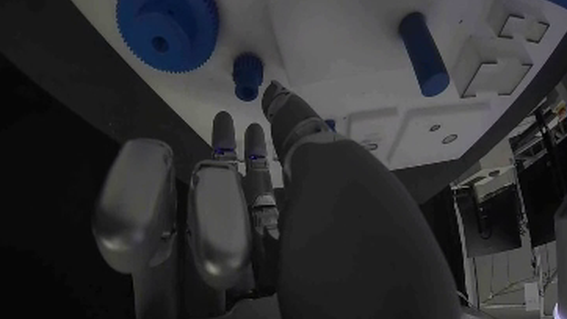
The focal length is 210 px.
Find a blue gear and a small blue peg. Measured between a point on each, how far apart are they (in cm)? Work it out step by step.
Blue gear: at (169, 10), depth: about 8.4 cm
Small blue peg: at (246, 77), depth: about 12.8 cm
Offset in the image plane: about 3.7 cm
Depth offset = 12.8 - 8.4 = 4.4 cm
Distance = sqrt(offset in the image plane^2 + depth offset^2) = sqrt(3.7^2 + 4.4^2) = 5.7 cm
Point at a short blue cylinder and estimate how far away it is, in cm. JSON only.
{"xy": [422, 52], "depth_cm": 9.0}
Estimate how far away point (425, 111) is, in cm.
19.4
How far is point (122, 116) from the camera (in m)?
0.174
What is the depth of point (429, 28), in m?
0.105
